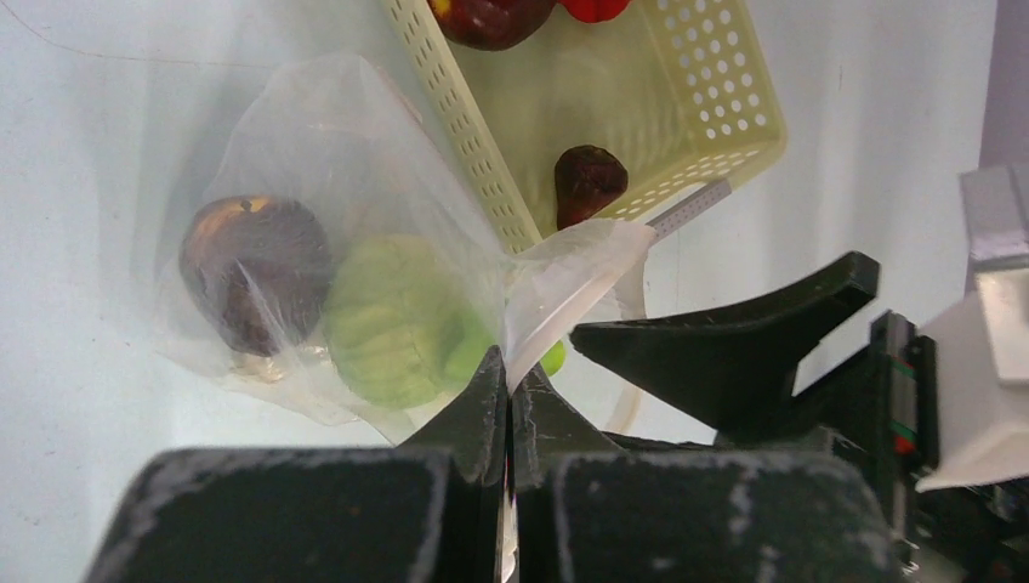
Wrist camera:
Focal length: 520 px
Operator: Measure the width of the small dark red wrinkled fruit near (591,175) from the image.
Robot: about 5.0 centimeters
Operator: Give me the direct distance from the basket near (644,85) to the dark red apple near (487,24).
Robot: about 15.9 centimeters
